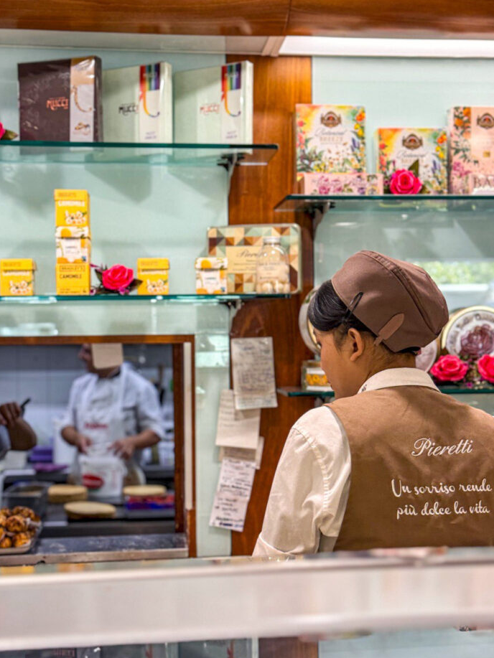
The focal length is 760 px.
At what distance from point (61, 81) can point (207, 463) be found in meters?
1.42

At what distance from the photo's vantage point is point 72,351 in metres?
5.93

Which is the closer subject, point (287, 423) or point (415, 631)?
point (415, 631)

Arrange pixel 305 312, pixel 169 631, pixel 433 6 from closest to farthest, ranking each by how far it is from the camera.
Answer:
pixel 169 631
pixel 433 6
pixel 305 312

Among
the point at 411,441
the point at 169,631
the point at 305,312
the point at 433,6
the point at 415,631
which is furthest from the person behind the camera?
the point at 305,312

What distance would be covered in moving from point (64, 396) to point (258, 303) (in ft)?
11.5

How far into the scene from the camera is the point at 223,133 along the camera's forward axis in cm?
262

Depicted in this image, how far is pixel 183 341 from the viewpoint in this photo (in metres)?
2.76

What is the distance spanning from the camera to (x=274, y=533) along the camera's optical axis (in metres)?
1.46

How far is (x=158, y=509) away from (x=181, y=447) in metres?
1.36

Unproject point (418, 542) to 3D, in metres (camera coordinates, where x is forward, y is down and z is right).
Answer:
(1.44, 0.41, 0.33)

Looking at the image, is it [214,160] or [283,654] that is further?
[214,160]

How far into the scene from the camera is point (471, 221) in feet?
9.56

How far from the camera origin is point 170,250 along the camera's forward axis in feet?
9.09

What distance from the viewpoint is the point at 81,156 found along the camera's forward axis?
8.77ft

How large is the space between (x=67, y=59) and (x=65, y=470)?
11.3ft

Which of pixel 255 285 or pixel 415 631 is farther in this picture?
pixel 255 285

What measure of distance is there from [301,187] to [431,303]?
1.20 metres

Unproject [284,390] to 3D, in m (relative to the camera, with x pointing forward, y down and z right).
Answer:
(2.67, 0.22, 0.13)

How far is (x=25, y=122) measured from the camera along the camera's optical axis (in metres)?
2.55

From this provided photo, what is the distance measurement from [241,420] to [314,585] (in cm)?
216

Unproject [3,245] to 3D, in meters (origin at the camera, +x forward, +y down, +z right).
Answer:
(2.71, -0.30, -0.87)

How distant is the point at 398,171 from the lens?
263 cm
